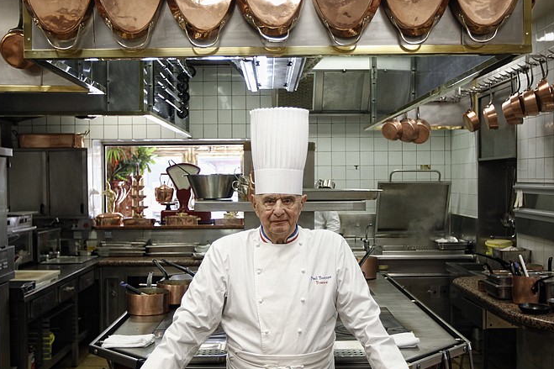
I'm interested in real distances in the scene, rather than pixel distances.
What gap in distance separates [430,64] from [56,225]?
4.92 metres

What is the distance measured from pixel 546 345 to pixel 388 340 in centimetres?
287

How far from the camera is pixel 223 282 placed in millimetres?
2257

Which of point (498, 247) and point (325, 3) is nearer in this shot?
point (325, 3)

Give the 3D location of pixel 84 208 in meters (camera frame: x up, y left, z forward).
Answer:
(-0.28, 2.19, 6.46)

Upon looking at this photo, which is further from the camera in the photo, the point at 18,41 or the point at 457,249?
the point at 457,249

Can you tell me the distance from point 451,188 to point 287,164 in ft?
17.0

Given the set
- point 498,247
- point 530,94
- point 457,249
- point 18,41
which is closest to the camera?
point 18,41

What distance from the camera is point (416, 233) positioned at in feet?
22.9

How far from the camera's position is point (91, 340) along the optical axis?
618cm

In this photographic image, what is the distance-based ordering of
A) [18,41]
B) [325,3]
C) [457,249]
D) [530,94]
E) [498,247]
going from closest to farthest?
[325,3]
[18,41]
[530,94]
[498,247]
[457,249]

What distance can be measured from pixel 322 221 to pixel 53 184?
309 centimetres

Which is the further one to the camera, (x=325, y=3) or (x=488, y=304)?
(x=488, y=304)

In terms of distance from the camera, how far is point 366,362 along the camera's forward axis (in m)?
2.56

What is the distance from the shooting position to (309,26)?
82.0 inches

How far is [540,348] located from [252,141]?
10.8 feet

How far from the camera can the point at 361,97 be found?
21.7ft

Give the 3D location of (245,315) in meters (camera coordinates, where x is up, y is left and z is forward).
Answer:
(-0.52, 0.12, 2.23)

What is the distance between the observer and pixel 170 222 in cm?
665

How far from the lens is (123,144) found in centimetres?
701

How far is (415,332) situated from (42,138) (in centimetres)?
509

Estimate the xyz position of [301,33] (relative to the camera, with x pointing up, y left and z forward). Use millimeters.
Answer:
(553, -90, 2086)

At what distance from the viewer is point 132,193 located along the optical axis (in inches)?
272
